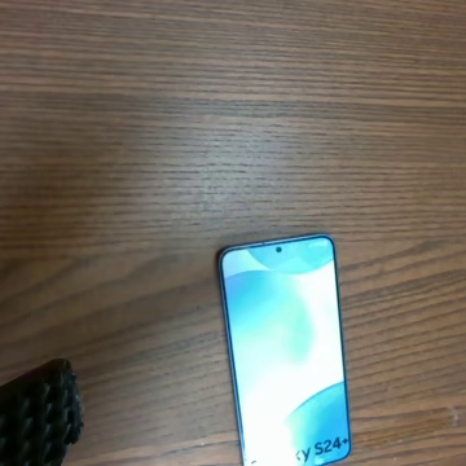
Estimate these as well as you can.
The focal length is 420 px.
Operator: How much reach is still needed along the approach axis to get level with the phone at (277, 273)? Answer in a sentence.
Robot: For the fingertips to be even with the phone at (277, 273), the arm must advance 6.0 inches.
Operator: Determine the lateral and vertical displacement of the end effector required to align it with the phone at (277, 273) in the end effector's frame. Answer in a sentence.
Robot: Aligning the claw with the phone at (277, 273) in the tool frame takes 0.1 inches left and 2.6 inches down.
